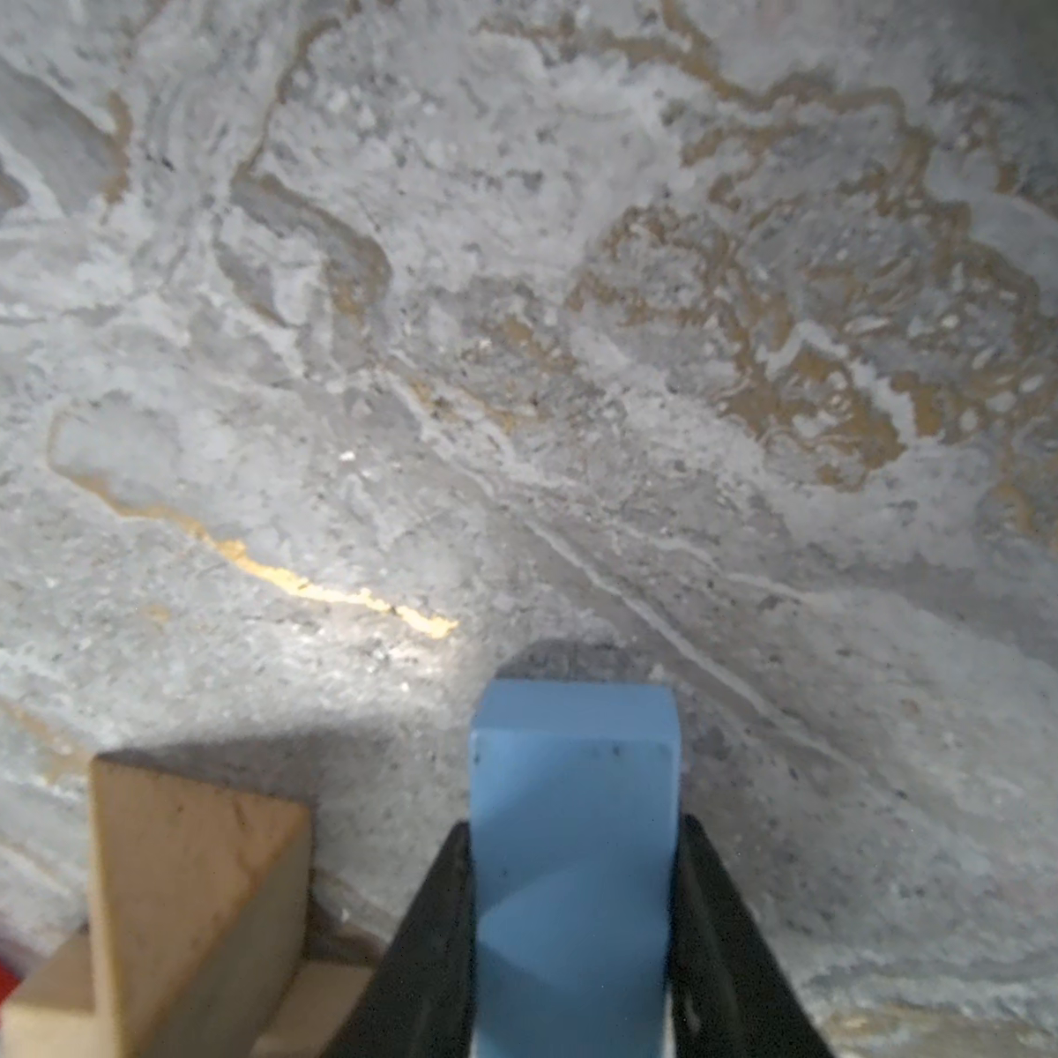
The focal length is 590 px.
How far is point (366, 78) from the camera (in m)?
0.081
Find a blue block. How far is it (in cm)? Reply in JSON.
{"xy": [573, 747], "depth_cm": 7.8}
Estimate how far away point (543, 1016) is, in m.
0.083
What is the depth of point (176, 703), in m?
0.098
